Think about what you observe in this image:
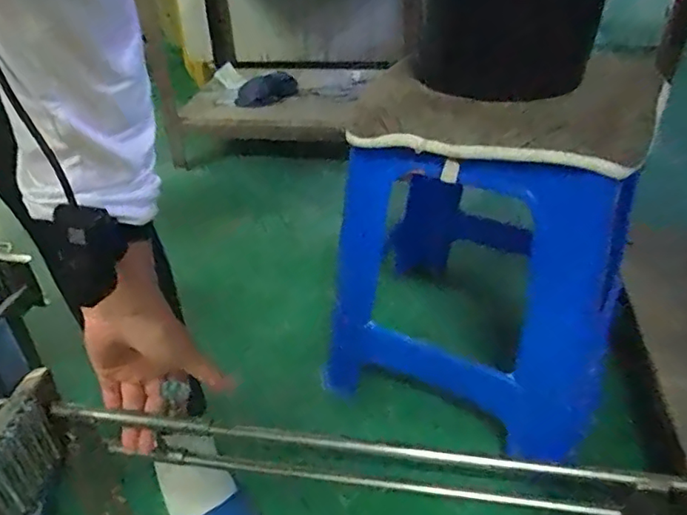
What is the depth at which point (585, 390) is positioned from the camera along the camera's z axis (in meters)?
0.714

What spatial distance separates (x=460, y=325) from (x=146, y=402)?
624 millimetres

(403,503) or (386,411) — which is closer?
(403,503)

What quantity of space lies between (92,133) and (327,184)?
954mm

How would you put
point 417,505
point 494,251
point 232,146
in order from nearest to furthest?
point 417,505
point 494,251
point 232,146

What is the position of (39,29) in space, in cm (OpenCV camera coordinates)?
(-16.8, -12.6, 30.5)

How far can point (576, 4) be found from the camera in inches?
24.79

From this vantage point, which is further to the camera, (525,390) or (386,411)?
(386,411)

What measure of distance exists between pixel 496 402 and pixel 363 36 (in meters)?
1.096

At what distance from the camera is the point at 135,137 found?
1.279ft

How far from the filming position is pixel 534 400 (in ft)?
2.354

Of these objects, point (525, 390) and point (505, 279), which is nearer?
point (525, 390)

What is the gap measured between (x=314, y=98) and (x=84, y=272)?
3.618 feet

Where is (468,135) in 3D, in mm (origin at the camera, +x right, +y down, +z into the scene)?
(119, -117, 552)

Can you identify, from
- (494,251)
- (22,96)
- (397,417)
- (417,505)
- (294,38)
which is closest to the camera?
(22,96)

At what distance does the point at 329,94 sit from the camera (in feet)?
4.549

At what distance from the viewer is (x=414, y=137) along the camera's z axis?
22.93 inches

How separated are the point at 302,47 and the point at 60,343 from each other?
3.506 feet

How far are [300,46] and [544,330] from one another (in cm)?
118.7

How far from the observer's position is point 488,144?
54.0cm

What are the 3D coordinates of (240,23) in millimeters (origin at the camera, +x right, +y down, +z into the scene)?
(-294, -667, 1606)

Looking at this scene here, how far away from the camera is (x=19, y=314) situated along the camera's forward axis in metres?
0.787

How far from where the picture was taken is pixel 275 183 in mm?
1353
